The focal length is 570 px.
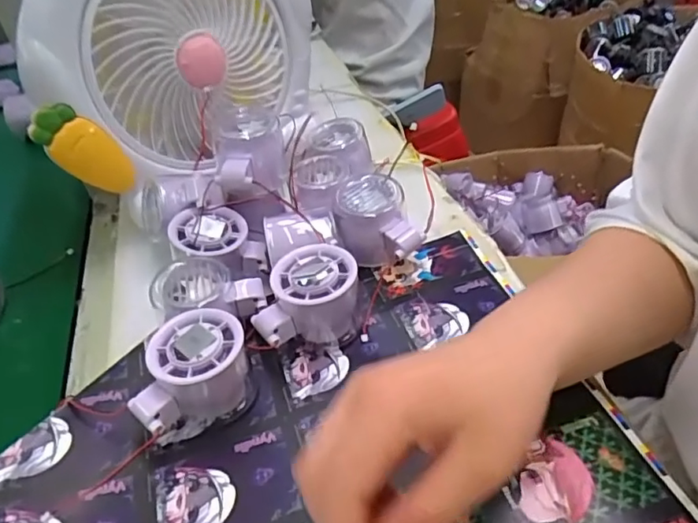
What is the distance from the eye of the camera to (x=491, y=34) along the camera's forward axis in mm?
1616

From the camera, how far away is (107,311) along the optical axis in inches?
18.79

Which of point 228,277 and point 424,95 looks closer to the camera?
point 228,277

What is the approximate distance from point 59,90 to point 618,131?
41.92 inches

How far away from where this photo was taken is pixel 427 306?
42.1 cm

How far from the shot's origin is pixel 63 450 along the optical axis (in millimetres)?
349

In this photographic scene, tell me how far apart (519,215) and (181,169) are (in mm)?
640

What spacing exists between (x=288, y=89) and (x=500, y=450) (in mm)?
429

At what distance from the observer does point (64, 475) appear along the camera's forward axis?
339mm

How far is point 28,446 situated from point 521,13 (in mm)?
1657

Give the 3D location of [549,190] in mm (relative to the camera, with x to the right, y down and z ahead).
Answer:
(400, -142, 1129)

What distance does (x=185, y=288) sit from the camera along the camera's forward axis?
41.1 centimetres

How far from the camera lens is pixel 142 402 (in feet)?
1.117

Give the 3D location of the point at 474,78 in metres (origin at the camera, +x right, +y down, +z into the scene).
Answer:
(0.366, -0.533, 1.649)

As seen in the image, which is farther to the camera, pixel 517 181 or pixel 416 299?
pixel 517 181

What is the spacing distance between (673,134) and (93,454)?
402 mm

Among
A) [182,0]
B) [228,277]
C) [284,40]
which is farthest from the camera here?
[284,40]

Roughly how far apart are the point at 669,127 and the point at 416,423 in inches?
9.67

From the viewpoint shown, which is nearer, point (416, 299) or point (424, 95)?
point (416, 299)

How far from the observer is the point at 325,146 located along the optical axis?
519 millimetres

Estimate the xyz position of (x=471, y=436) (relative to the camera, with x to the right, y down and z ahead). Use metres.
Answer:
(0.049, 0.071, 0.228)

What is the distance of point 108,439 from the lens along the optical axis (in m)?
0.360

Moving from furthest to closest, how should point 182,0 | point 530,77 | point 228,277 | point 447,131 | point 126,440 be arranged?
1. point 530,77
2. point 447,131
3. point 182,0
4. point 228,277
5. point 126,440
